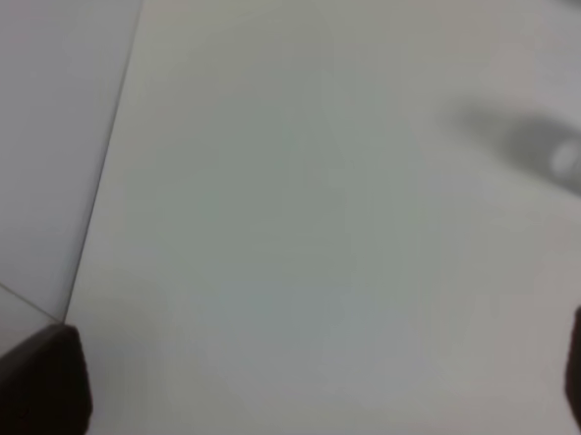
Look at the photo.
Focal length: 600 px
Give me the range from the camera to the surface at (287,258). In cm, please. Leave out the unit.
48.3
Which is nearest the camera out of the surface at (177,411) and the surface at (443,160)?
surface at (177,411)
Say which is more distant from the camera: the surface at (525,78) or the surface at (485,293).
surface at (525,78)
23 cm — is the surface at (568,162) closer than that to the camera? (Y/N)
N
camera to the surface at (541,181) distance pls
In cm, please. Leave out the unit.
49.0
